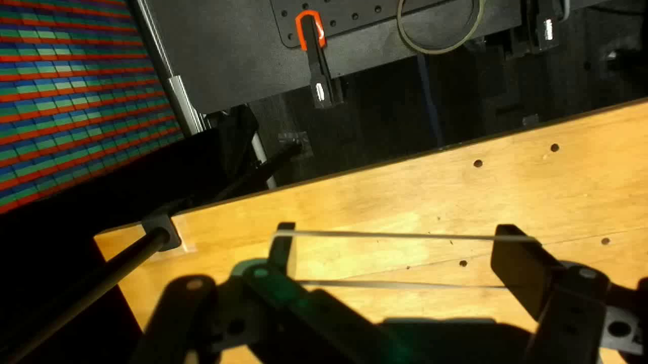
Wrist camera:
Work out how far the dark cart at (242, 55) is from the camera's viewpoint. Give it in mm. 574
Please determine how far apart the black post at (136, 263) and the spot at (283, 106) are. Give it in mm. 1067
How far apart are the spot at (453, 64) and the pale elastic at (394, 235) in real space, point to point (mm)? 991
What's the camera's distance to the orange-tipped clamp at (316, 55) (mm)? 536
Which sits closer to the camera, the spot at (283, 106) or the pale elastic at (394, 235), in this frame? pale elastic at (394, 235)
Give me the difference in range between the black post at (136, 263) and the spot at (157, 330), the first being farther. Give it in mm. 384
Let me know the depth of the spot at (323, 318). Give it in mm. 87
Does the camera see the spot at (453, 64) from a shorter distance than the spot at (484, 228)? no
